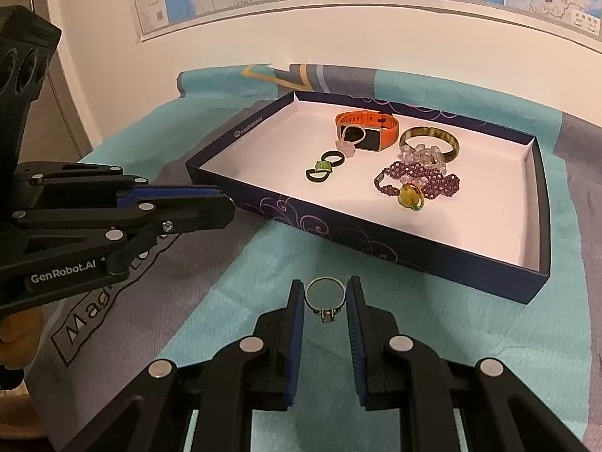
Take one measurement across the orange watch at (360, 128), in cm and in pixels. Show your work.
True size ≈ 6.4 cm
Endpoints: (336, 125), (398, 134)
Apparent size = √((398 − 336)² + (134 − 125)²) = 63 px
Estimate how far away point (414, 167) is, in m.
0.242
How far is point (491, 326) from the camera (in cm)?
14.8
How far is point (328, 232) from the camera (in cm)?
20.5
